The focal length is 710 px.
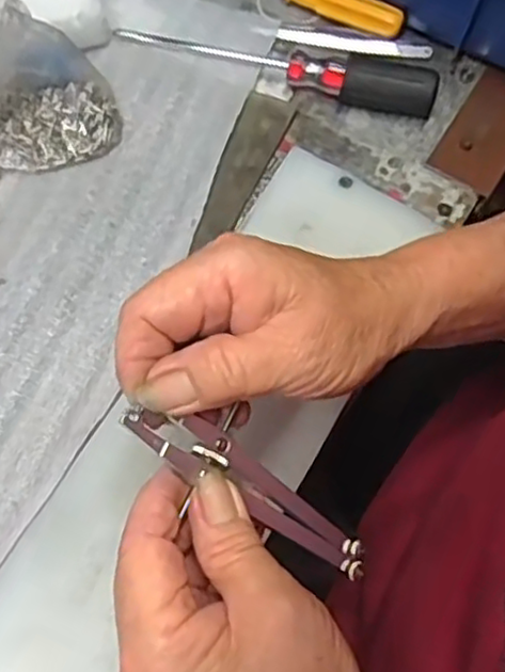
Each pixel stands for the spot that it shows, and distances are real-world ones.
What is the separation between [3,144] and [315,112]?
17.0cm

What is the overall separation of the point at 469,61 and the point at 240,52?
129 mm

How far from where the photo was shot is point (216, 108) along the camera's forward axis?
1.324 feet

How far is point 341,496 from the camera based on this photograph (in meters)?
0.501

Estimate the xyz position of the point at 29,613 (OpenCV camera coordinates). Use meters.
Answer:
(-0.097, 0.121, 0.294)

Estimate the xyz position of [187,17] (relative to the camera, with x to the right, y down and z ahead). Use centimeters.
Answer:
(-3.8, -18.0, 43.1)

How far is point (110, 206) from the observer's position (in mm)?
380

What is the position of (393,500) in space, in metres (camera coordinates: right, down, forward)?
(0.079, 0.094, 0.401)

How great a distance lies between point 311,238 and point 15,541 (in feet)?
0.678

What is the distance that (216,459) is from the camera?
0.781 ft

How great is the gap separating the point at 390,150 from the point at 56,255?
0.617ft

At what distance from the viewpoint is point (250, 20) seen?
43.6 cm

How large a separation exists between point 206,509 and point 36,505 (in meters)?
0.119

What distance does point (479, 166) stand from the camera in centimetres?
40.2

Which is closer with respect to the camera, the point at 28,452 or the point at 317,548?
the point at 317,548

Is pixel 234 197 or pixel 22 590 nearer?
pixel 22 590

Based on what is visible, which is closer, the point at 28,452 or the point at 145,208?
the point at 28,452

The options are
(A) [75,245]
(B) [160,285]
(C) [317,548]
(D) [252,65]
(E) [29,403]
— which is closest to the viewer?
(B) [160,285]

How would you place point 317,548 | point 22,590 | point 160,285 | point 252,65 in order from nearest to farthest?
point 160,285 → point 317,548 → point 22,590 → point 252,65

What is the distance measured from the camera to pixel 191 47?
0.419m

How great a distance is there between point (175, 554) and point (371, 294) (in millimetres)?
106

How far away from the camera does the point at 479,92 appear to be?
1.406ft

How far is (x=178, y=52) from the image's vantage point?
417 millimetres
